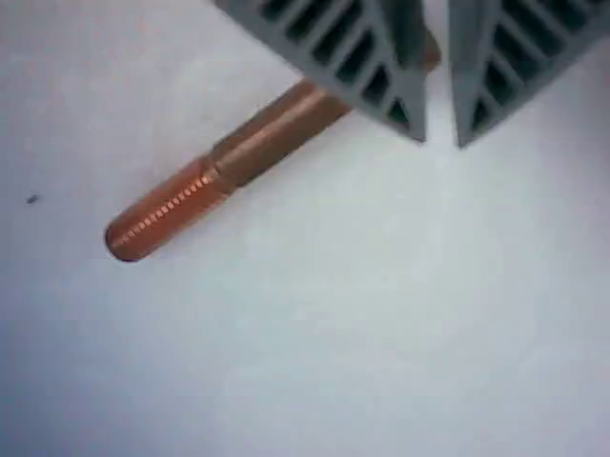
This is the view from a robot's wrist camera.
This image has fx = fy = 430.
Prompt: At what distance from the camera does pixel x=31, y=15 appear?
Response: around 23 cm

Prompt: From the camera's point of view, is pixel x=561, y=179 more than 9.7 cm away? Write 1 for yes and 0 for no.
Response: 1

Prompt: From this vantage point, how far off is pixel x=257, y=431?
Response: around 15 cm

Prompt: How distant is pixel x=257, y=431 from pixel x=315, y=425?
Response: around 2 cm

